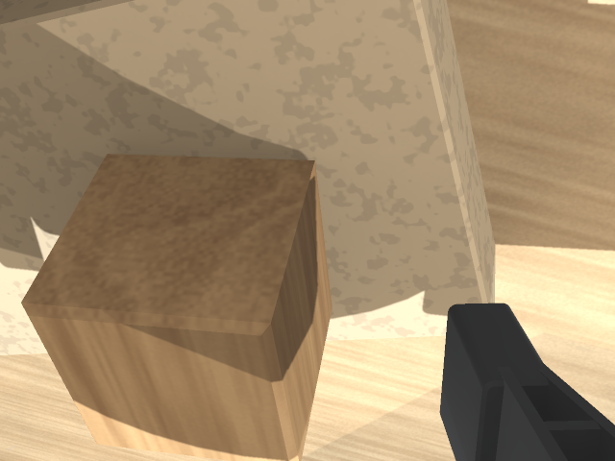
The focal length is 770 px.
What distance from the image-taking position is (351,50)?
0.355ft

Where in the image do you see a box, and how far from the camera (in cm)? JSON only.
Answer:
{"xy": [178, 84], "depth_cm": 11.8}

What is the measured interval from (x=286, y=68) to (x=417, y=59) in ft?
0.062

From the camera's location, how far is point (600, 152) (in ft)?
0.467

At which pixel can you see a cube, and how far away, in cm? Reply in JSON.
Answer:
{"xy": [190, 304], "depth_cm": 10.2}

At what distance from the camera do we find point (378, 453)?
23.0cm

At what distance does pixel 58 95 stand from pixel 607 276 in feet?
0.378

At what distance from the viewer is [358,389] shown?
20.9 cm

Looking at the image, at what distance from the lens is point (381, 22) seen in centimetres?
10.4

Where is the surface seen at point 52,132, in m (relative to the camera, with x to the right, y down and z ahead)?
(-0.043, -0.017, 0.129)

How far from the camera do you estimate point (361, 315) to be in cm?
14.8

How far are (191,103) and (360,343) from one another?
0.310 ft

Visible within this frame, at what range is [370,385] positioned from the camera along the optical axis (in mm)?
206

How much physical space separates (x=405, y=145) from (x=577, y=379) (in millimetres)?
100

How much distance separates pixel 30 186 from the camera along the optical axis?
139 mm

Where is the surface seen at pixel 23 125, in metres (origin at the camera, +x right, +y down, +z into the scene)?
(-0.048, -0.018, 0.129)
